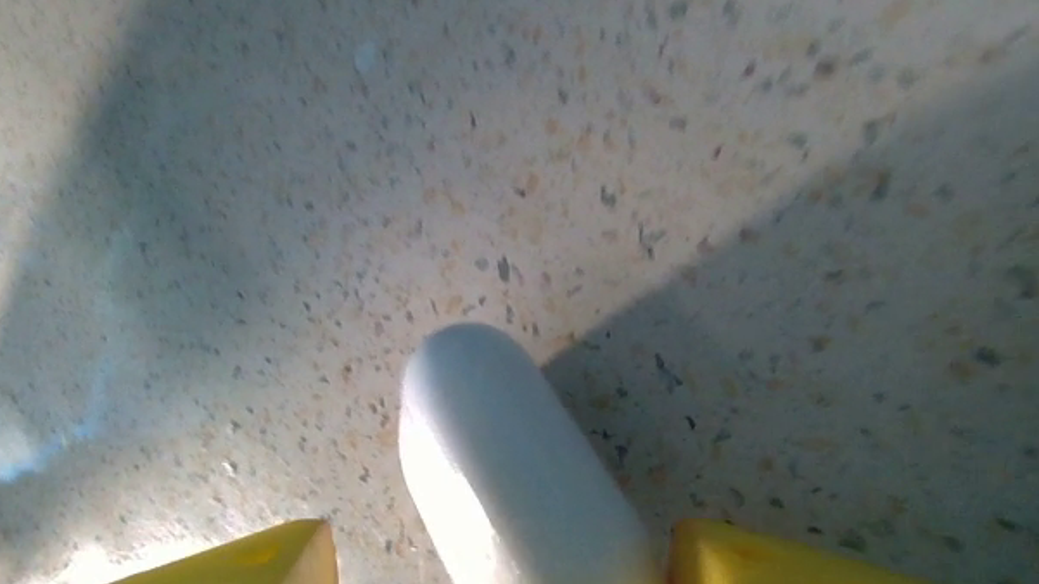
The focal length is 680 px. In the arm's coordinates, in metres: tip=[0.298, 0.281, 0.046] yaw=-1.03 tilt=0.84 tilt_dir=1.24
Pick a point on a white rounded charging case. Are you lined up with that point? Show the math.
White rounded charging case: at (524, 520)
Where the gripper would land if it went straight down: (504, 554)
Gap right in the image ≈ 0.003 m
Gap up in the image ≈ 0.005 m
Image right, in the arm's axes = (cos(yaw), sin(yaw)) = (cos(-1.03), sin(-1.03)) = (0.515, -0.857)
Image up, in the arm's axes = (-sin(yaw), cos(yaw)) = (0.857, 0.515)
Move = gap right × image right + gap up × image up = 0.003 × (0.515, -0.857) + 0.005 × (0.857, 0.515) = (0.006, 0.000) m
Target = tip + move = (0.298, 0.281) + (0.006, 0.000) = (0.304, 0.281) m
Distance to move = √(0.006² + 0.000²) = 0.006 m
Lined up (within 0.02 m)? 0.006 < 0.02, so yes
